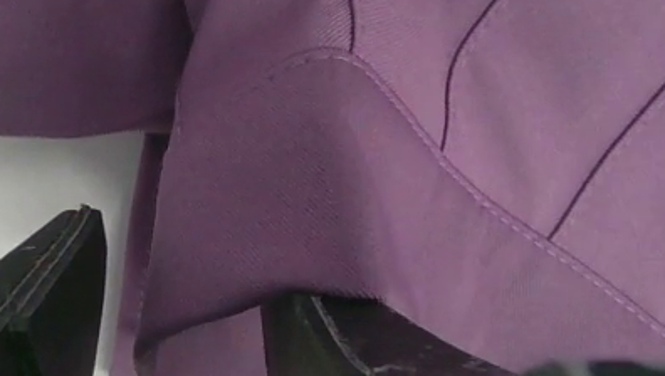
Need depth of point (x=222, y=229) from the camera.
4.8 in
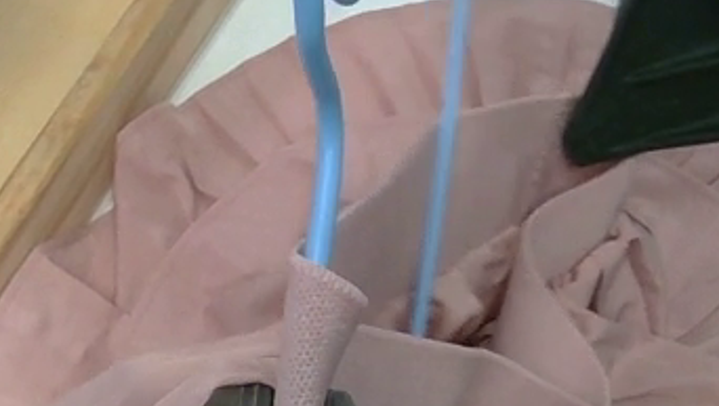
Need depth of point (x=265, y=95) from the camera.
17.1 in
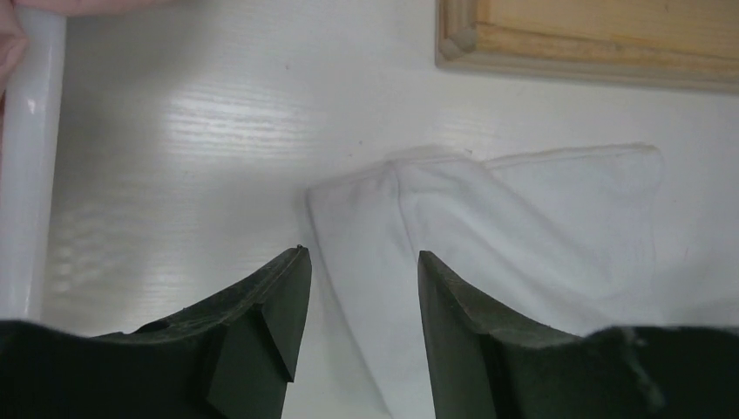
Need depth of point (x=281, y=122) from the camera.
9.8 in
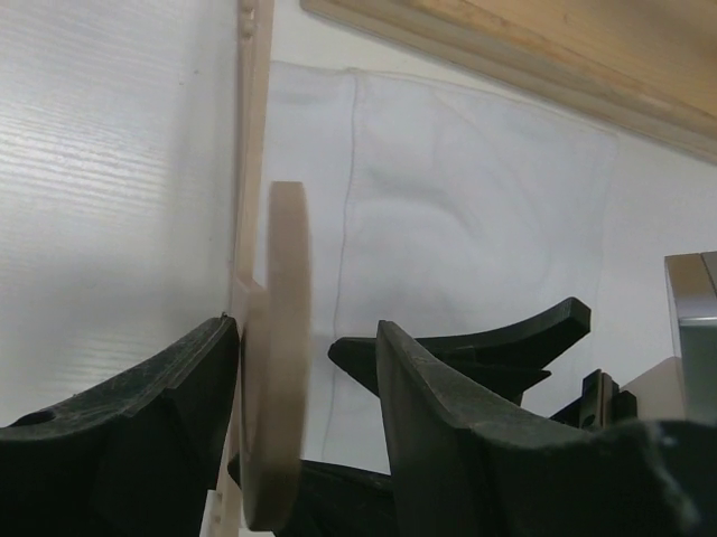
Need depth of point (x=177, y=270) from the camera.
11.0 in
